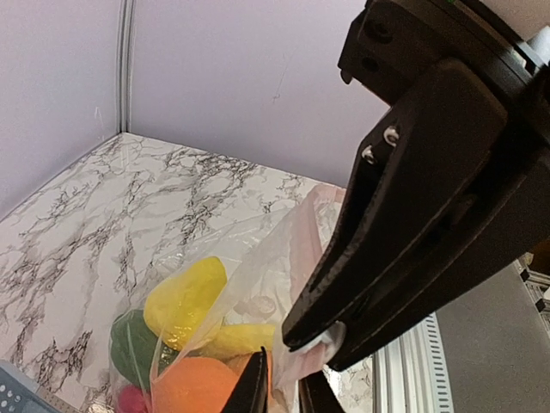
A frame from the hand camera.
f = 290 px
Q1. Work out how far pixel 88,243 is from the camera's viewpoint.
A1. About 41.7 cm from the camera.

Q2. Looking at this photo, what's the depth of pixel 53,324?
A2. I'd say 29.0 cm.

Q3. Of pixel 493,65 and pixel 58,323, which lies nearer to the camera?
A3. Pixel 493,65, by the look of it.

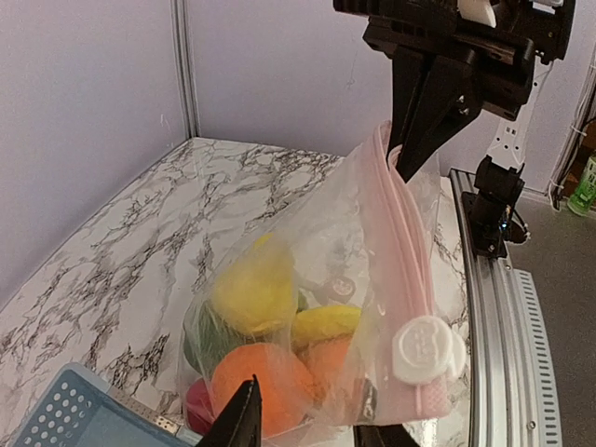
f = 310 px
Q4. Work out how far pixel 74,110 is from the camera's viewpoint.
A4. About 46.9 cm from the camera.

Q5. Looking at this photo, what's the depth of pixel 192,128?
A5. I'd say 85.0 cm.

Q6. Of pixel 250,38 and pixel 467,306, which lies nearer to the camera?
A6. Pixel 467,306, by the look of it.

